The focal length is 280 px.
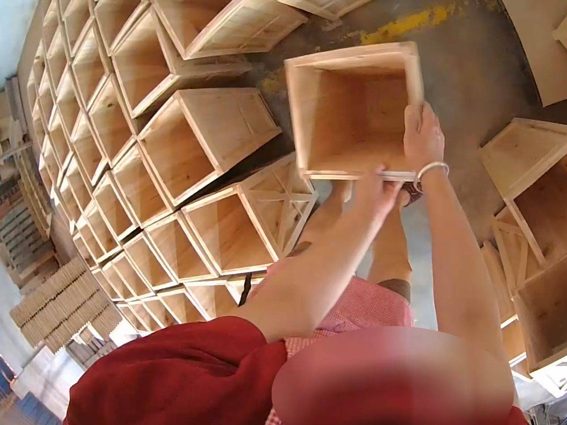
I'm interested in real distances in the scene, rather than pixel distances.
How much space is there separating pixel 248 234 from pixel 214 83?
52.1 cm

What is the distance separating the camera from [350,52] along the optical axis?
1.404 feet

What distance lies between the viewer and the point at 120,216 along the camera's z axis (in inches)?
43.41

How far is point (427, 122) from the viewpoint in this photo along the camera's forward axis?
1.239 feet

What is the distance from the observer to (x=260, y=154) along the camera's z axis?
1040mm

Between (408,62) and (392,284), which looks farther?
(392,284)

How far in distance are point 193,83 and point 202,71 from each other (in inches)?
2.10

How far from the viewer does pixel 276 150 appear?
1.075m

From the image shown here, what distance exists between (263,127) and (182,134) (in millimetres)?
281

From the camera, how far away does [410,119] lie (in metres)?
0.394

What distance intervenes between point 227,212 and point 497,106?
40.89 inches

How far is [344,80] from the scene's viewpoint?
72.6 cm

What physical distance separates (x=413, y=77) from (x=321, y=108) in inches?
10.64

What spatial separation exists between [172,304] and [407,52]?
1277mm

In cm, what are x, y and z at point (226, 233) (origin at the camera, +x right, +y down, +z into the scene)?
(-19.1, 6.9, 90.7)

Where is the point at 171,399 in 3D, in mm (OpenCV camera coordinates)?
(-70, 110, 125)

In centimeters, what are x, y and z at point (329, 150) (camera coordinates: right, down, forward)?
(10.5, -14.3, 62.2)

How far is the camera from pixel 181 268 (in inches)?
41.35

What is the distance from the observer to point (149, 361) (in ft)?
0.473
